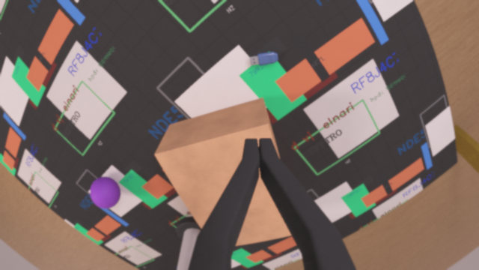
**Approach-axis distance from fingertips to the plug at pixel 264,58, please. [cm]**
approx. 21.5 centimeters

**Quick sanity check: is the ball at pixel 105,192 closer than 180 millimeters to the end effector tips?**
no

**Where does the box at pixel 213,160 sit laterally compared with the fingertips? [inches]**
1.8 inches left

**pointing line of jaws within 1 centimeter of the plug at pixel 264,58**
no

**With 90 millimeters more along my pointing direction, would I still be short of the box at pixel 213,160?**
yes

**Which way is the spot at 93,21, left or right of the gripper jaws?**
left

